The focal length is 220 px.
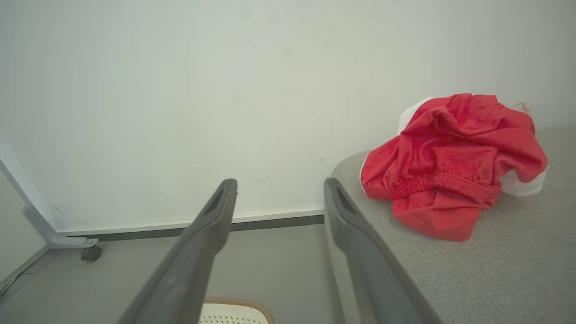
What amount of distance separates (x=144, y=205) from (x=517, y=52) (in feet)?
3.85

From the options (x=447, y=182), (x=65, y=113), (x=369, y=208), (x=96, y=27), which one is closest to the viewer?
(x=447, y=182)

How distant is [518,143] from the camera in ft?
0.72

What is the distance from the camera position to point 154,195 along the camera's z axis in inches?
28.68

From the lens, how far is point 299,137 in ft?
2.05

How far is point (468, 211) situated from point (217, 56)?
23.07 inches

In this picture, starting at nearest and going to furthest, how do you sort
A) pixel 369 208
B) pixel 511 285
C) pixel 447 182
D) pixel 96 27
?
1. pixel 511 285
2. pixel 447 182
3. pixel 369 208
4. pixel 96 27

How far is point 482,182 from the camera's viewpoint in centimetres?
22.7

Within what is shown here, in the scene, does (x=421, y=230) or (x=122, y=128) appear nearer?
(x=421, y=230)

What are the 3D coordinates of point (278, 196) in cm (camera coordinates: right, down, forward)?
(-3.2, 5.7, 71.9)

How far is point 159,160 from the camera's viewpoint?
2.191 feet

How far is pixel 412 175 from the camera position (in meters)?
0.28

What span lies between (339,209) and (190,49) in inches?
23.83

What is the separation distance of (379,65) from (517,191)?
421mm

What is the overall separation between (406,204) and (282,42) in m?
0.46

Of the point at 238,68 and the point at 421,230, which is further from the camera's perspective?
the point at 238,68

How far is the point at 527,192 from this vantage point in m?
0.23

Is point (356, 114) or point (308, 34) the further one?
point (356, 114)

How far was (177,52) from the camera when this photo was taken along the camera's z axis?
20.76 inches

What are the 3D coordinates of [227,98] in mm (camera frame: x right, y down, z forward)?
(-162, -214, 578)

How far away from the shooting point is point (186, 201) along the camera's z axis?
0.74m

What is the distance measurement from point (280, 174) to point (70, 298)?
759 mm

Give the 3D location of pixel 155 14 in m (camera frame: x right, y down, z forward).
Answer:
(-0.310, -0.385, 0.488)
